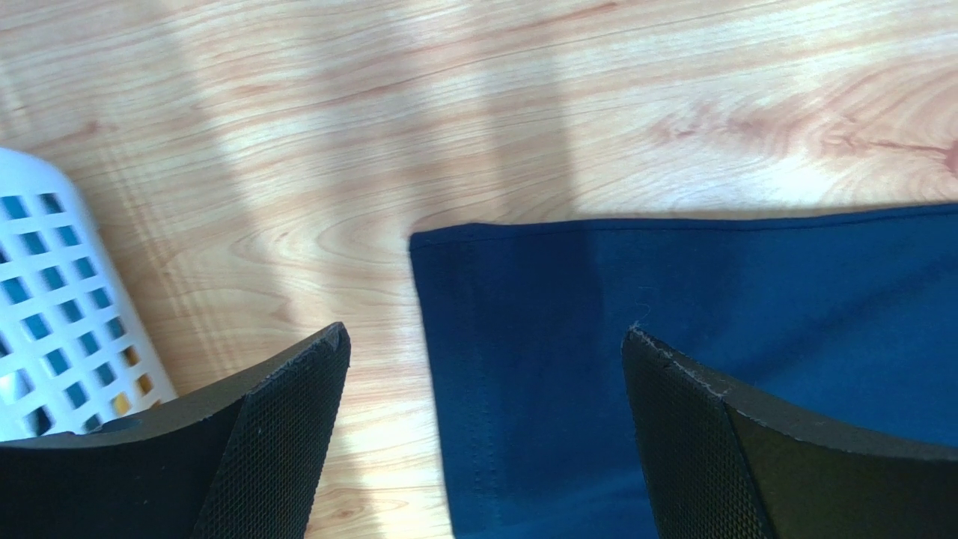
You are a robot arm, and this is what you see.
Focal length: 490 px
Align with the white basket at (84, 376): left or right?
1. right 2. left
2. left
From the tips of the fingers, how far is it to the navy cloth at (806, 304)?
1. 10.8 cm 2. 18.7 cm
1. 10.8 cm
